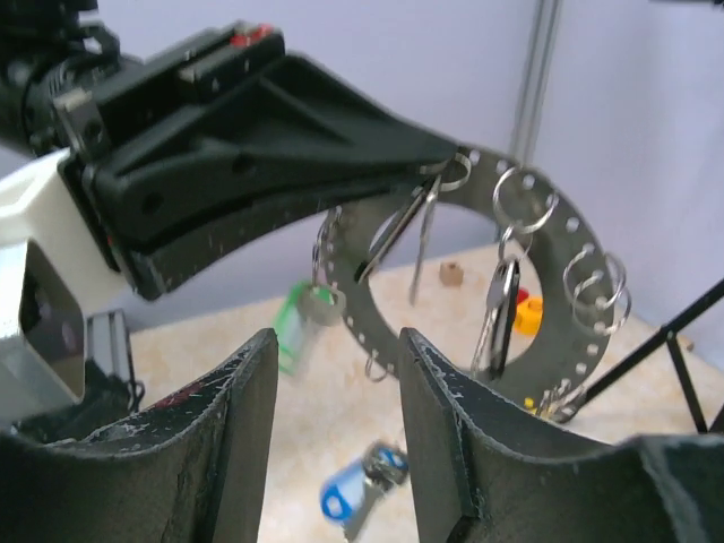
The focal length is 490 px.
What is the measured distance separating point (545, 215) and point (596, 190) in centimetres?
70.5

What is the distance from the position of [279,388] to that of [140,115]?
0.489 meters

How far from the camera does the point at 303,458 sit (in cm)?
52.1

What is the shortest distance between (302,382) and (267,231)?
460 mm

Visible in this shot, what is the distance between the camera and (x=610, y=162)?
0.771m

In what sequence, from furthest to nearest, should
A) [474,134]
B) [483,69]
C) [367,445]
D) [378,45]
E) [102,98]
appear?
[474,134] → [483,69] → [378,45] → [367,445] → [102,98]

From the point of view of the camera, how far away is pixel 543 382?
206 mm

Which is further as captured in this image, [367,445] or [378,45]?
[378,45]

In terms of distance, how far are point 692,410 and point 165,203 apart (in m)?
0.592

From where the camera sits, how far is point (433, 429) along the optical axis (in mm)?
92

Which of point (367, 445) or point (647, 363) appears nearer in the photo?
point (367, 445)

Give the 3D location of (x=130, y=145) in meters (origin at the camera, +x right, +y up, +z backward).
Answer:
(-0.075, 0.041, -0.155)

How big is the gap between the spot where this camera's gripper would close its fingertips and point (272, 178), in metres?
0.063

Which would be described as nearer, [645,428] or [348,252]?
[348,252]

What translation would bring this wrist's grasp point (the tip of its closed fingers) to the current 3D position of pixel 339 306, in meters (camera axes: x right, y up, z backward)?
(-0.003, 0.006, -0.072)

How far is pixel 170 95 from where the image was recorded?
17.0cm

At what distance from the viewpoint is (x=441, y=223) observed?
36.52 inches

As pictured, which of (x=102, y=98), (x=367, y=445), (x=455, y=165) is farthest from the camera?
(x=367, y=445)

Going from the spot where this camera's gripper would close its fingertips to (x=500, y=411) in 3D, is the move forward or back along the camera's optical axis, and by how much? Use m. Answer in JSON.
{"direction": "back", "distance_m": 0.061}

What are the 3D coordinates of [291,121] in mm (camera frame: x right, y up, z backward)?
(-27, 58, -189)

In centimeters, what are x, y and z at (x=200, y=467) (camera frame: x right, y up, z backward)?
(-2.2, -2.7, -6.6)

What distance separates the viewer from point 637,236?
2.494ft

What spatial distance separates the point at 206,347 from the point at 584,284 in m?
0.574

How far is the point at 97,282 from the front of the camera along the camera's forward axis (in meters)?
0.172

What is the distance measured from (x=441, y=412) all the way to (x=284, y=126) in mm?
138

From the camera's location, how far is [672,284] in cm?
72.7

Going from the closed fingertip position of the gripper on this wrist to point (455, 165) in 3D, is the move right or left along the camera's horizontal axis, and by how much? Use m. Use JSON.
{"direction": "right", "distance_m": 0.043}
